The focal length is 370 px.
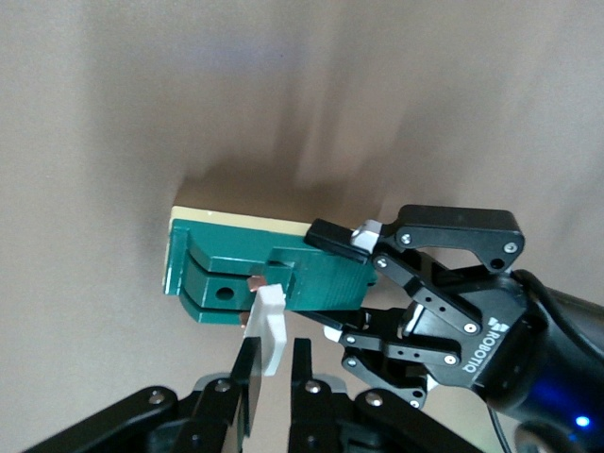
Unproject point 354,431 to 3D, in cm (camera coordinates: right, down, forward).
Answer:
(1.5, 6.0, 10.7)

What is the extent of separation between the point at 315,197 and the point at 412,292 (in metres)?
0.073

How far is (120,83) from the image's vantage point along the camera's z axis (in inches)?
6.27

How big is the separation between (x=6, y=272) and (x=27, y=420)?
0.112 m

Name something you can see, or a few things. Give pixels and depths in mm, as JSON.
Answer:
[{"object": "green block", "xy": [284, 275], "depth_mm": 181}]

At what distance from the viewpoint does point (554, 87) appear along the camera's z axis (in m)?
0.207

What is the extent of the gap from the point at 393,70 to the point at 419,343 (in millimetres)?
142

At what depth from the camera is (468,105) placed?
20.1cm

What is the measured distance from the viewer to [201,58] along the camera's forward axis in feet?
0.531

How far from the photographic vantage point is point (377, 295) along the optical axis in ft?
0.823

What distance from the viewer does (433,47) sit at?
0.598 feet

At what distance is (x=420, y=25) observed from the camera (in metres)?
0.176

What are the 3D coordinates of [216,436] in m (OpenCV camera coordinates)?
(-0.022, 0.052, 0.090)

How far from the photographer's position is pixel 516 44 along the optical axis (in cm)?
19.1

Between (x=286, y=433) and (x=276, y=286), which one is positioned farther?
(x=286, y=433)

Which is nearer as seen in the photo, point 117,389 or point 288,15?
point 288,15

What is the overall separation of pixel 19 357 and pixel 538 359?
10.79 inches

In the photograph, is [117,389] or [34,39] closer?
[34,39]
